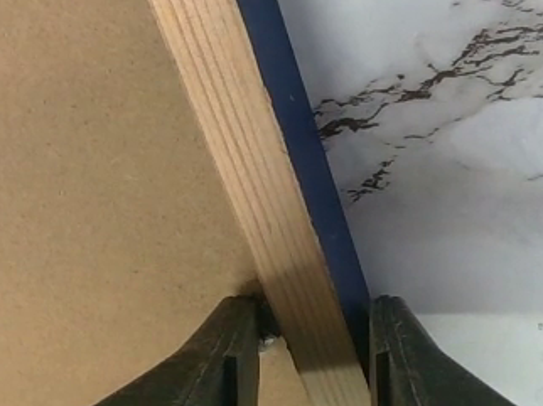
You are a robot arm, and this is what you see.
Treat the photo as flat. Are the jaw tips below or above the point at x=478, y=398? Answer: In the photo, the jaw tips are above the point at x=478, y=398.
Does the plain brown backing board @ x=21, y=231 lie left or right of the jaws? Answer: Easy: left.
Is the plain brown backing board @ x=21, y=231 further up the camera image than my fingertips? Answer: Yes.
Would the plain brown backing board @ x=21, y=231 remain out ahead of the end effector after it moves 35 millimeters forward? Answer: no
